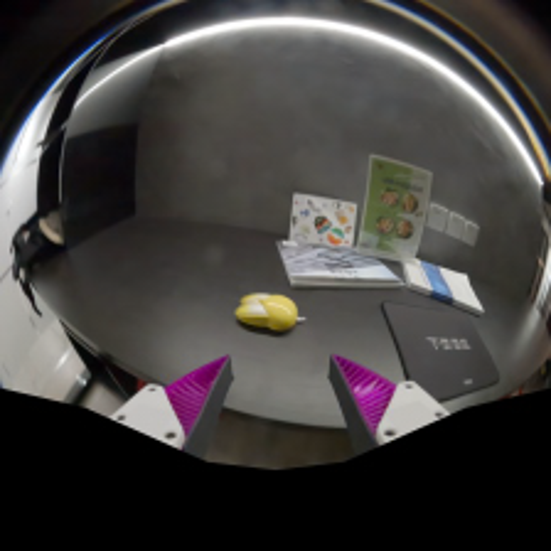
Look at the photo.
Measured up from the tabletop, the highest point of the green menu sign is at 31cm.
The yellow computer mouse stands 4cm high.
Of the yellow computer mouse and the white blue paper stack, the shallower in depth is the yellow computer mouse.
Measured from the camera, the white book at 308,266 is 51cm away.
